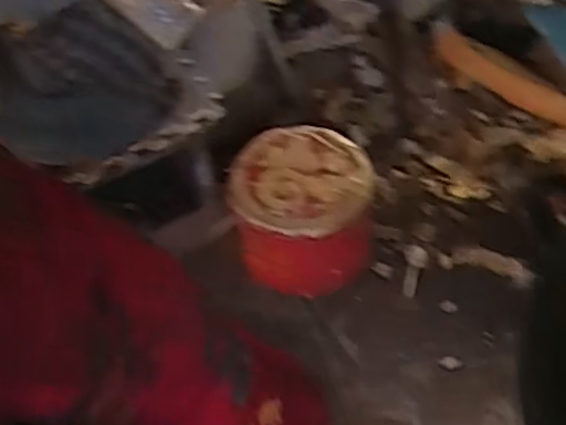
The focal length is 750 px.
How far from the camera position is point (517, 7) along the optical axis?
1823 mm

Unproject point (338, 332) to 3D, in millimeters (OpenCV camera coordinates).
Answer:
(124, 266, 1667)

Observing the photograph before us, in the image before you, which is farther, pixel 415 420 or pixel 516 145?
pixel 516 145

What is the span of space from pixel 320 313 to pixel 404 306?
0.190 metres

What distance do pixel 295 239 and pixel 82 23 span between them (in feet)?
1.937

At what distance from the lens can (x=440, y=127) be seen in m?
1.997

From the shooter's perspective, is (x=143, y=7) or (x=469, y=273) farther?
(x=469, y=273)

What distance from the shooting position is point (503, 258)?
171.4cm

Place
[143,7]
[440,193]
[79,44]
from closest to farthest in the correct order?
[143,7] → [79,44] → [440,193]

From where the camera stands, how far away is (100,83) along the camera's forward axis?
5.045 ft

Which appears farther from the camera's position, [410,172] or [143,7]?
[410,172]

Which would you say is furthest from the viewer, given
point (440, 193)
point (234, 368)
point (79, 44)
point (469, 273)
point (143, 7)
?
point (440, 193)

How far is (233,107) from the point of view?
6.514 ft

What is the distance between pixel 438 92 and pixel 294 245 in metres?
0.750

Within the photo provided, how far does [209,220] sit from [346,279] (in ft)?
1.502

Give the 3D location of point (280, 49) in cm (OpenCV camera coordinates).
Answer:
(-0.8, -47.2, 218.5)

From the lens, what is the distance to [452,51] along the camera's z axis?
199.7 centimetres

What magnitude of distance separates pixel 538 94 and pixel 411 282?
0.601m

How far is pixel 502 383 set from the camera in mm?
1532

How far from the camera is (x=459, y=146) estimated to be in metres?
1.906

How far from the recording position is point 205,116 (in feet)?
5.268

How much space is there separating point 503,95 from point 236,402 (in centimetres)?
161.9

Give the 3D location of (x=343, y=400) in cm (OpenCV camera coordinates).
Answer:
(12.5, 39.0, 156.6)
